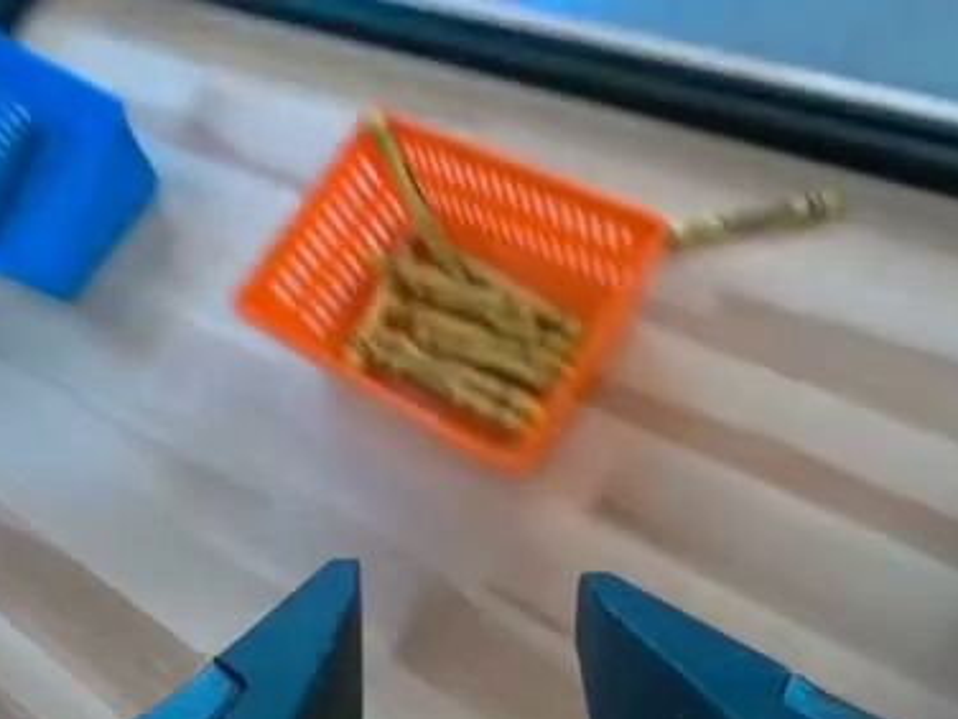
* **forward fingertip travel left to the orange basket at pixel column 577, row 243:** 27 centimetres
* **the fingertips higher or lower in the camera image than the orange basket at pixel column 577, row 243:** Lower
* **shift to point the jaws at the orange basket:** Right 6 centimetres and up 2 centimetres
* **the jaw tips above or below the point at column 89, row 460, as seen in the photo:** Below
